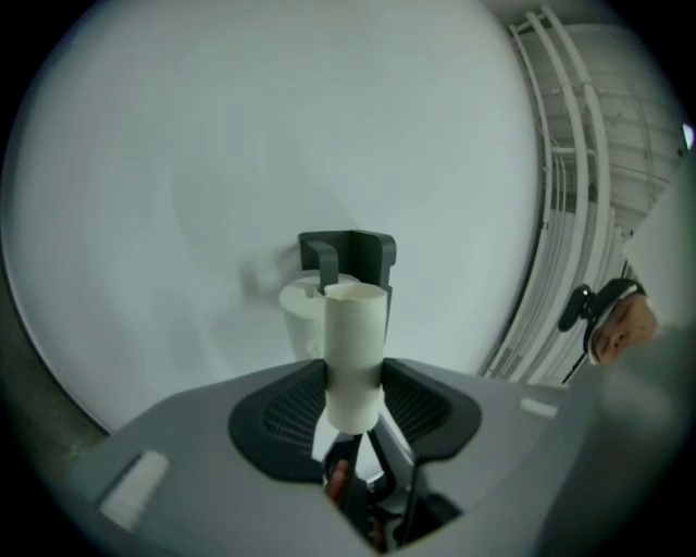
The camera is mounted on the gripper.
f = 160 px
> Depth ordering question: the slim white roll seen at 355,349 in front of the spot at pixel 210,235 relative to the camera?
Yes
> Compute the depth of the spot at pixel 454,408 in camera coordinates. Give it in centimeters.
4.2 centimeters
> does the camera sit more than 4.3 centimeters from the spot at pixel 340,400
Yes
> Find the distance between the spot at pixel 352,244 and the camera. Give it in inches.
9.0 inches
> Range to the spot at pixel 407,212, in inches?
10.0 inches
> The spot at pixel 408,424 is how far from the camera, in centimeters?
6.6 centimeters
